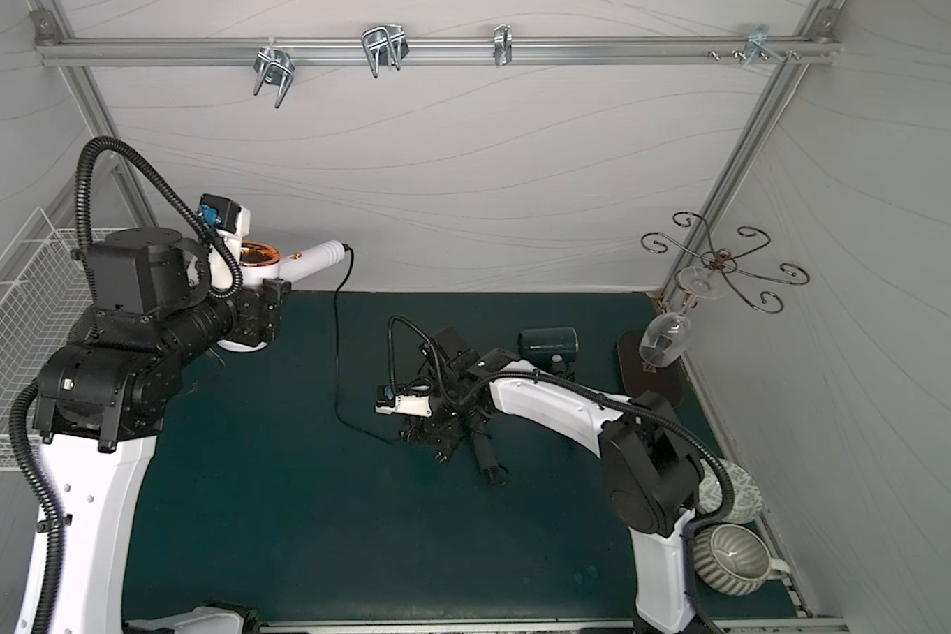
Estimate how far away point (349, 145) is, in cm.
98.3
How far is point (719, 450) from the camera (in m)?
0.985
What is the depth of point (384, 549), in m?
0.879
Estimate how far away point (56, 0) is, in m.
0.785
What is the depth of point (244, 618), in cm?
65.4
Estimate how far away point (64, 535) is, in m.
0.359
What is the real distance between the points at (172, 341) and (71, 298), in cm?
48.2
